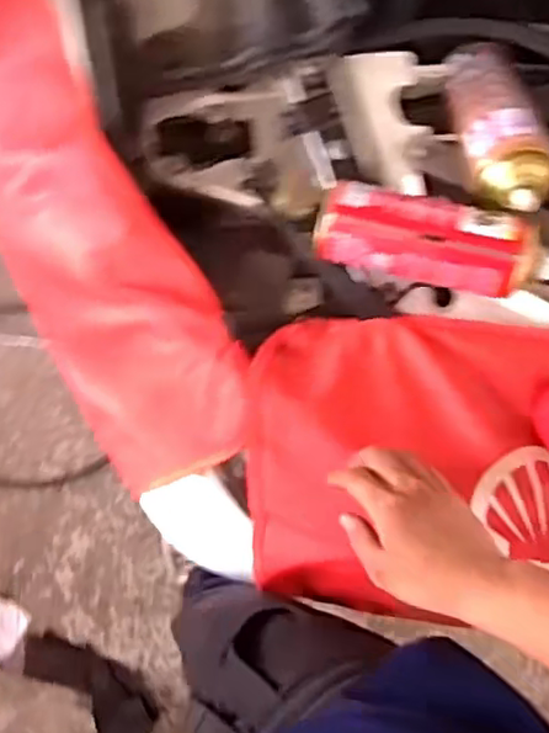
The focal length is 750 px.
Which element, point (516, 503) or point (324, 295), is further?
point (324, 295)

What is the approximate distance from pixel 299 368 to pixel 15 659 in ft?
3.483

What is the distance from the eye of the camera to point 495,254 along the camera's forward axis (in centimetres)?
60.2

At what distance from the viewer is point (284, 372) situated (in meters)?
0.645

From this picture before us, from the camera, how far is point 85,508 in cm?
144.1

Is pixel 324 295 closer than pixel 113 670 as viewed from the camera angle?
Yes

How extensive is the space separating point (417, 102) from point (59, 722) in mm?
1236

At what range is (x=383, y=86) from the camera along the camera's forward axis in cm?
71.3

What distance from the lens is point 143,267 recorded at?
0.674 metres

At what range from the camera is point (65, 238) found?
0.703 metres

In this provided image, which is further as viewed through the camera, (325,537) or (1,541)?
(1,541)

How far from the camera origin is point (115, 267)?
26.98 inches

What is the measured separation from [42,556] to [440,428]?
1036mm

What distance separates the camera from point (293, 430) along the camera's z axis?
641 millimetres

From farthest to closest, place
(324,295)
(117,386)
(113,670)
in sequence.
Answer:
(113,670) > (117,386) > (324,295)

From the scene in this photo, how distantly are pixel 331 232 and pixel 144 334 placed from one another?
0.206 meters

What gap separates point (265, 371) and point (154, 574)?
90.1 centimetres

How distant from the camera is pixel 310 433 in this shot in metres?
0.634

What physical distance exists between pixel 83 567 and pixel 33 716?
289 mm

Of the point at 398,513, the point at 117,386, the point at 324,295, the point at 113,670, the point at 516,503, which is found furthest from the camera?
the point at 113,670

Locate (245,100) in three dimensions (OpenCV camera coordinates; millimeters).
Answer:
(-29, -250, 713)

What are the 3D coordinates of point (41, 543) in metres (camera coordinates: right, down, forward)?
(-0.456, 0.346, 1.419)

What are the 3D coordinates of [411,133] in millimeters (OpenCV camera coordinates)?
(122, -211, 702)
